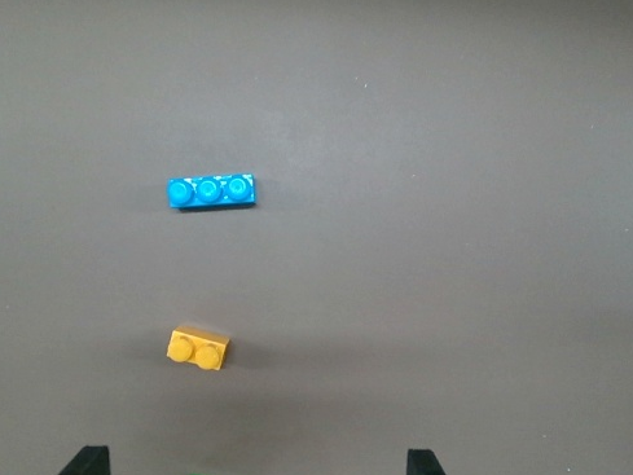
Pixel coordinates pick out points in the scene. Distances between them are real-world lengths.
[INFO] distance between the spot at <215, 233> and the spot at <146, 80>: 19.3 centimetres
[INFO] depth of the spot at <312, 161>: 59.8 centimetres
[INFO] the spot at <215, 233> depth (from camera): 59.2 centimetres
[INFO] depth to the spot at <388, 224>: 60.5 centimetres
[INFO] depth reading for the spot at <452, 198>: 60.9 centimetres
